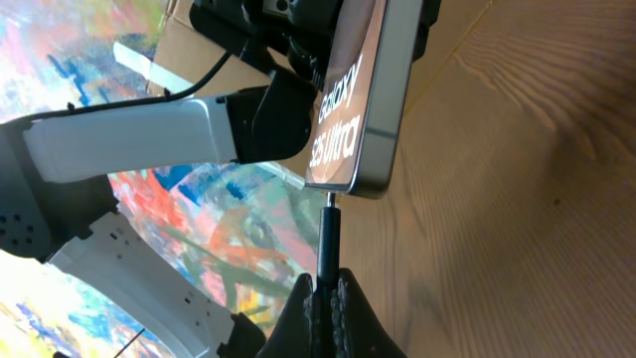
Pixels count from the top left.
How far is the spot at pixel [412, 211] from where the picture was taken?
47.7cm
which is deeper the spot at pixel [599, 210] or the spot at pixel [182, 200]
the spot at pixel [182, 200]
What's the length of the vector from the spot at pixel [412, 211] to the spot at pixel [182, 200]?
78.2cm
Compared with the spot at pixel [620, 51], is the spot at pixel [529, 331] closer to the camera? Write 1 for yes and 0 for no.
1
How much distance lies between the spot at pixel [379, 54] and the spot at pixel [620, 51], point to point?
33.7cm
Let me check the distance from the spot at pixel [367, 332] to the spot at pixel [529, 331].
22.6cm
